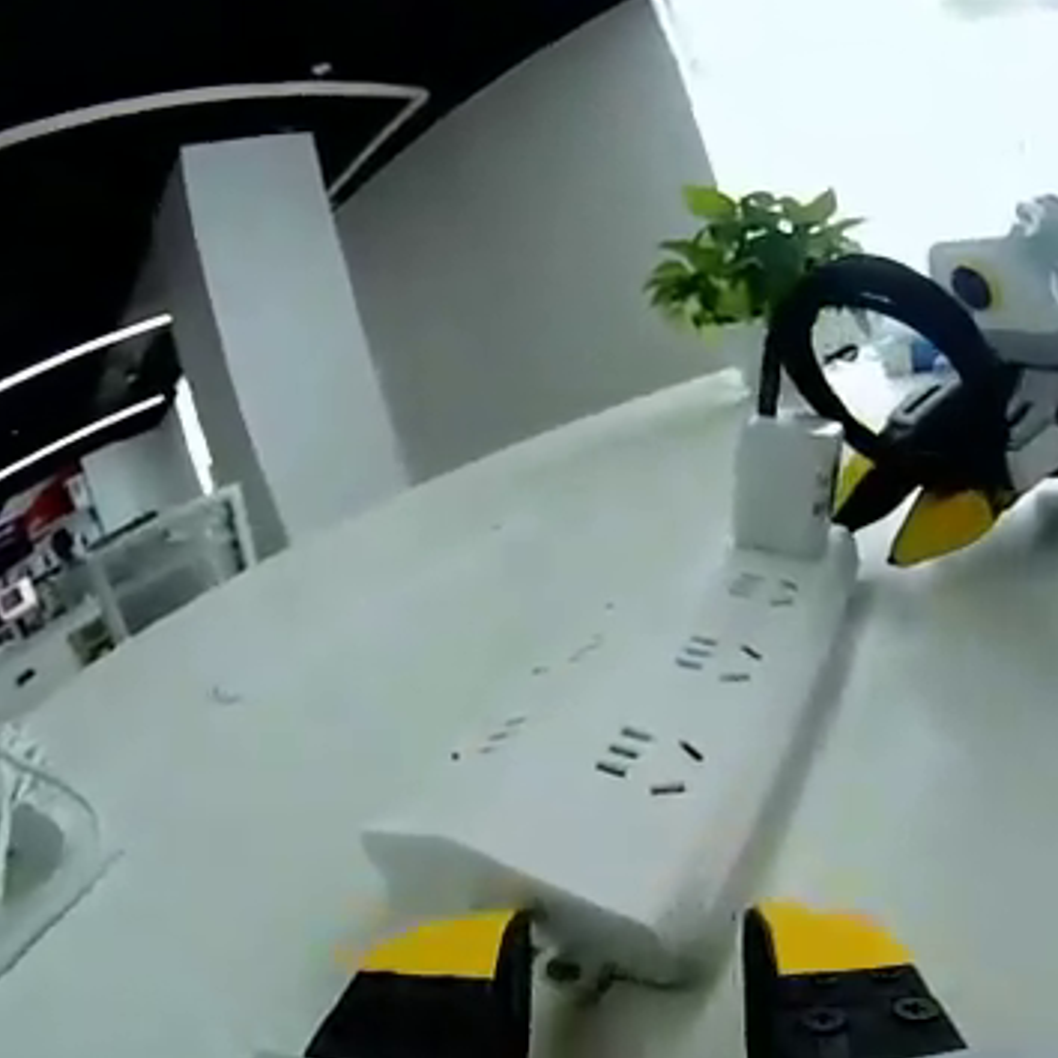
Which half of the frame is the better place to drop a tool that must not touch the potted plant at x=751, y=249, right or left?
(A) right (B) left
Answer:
B
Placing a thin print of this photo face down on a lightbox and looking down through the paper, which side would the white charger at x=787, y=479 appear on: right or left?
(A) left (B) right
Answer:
A
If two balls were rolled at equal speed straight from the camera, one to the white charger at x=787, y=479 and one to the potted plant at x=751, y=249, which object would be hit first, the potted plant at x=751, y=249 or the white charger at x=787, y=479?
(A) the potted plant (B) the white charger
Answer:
B
